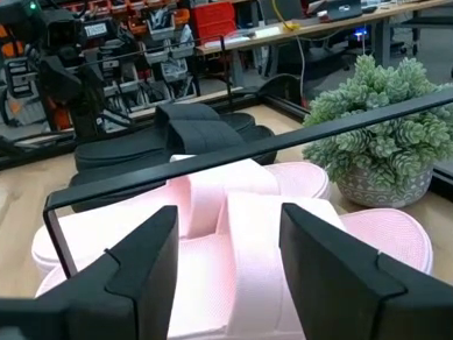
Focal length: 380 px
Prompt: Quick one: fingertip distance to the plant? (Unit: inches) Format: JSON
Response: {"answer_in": 10.0}

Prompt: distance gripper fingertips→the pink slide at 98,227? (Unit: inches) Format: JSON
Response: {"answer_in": 8.7}

